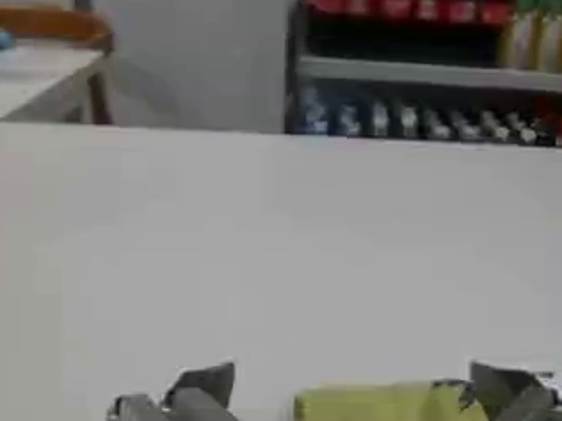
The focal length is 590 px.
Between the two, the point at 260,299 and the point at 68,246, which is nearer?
the point at 260,299

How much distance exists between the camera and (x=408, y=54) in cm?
131.5

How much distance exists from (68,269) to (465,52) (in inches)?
45.91

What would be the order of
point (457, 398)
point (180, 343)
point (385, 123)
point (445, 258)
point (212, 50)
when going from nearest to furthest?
point (457, 398) < point (180, 343) < point (445, 258) < point (385, 123) < point (212, 50)

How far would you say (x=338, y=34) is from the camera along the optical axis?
132.5 centimetres

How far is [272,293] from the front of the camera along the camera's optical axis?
1.198 ft

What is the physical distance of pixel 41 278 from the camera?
37.4 centimetres

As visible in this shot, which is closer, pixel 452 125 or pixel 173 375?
pixel 173 375

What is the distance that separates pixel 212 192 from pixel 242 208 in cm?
4.0

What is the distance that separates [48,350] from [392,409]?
180 mm

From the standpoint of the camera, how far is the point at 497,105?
5.069 ft

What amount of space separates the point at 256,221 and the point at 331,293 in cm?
10.9

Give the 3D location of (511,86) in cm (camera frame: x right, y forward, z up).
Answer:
(52.1, 130.1, 28.1)

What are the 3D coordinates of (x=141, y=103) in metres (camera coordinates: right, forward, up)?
(-0.450, 1.957, 0.346)

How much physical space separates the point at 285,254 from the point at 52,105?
53.8 centimetres

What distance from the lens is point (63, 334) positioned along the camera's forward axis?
1.062ft

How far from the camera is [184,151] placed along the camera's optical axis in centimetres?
58.1

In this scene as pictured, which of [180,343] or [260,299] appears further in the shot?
[260,299]

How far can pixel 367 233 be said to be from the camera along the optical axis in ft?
1.442

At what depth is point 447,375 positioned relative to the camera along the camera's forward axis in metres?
0.300

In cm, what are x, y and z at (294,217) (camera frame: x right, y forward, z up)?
(1.1, 46.1, -0.6)

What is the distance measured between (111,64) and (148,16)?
0.199m

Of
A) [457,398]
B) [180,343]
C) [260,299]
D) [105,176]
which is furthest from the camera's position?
[105,176]
